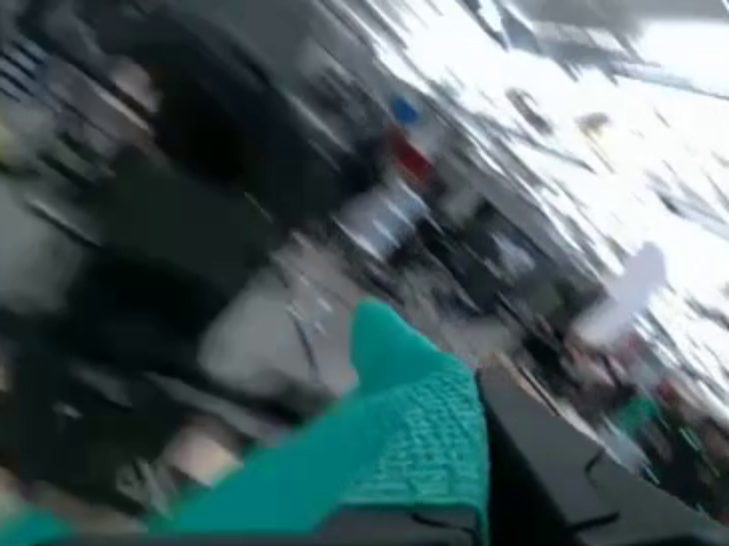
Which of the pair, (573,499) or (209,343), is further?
(209,343)

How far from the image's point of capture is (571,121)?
4646 millimetres

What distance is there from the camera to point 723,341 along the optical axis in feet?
13.956

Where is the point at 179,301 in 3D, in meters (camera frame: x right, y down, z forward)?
(-0.068, 0.010, 0.244)

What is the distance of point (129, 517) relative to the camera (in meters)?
0.616

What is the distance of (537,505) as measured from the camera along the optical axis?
2.53 inches

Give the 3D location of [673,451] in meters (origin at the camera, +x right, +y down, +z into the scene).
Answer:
(1.892, 1.089, 3.815)

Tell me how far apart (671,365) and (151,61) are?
4.577 m

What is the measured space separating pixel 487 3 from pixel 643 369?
9.079 feet

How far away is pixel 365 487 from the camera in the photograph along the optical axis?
65mm

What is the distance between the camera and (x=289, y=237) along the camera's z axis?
26.2 centimetres

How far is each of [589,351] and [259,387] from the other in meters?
4.297

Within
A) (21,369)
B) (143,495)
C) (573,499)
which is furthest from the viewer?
(143,495)

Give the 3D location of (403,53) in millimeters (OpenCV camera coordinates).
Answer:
(287, -1584, 4703)

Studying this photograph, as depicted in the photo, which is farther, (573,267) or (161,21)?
(573,267)

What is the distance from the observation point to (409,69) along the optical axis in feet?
15.524

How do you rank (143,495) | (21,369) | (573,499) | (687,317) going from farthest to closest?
(687,317) → (143,495) → (21,369) → (573,499)

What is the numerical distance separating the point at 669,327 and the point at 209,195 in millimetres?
4666

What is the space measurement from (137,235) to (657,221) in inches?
188.92

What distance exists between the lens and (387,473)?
67 mm

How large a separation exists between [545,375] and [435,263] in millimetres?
1311

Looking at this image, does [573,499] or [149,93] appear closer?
[573,499]

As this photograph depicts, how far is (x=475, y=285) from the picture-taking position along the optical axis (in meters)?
4.893
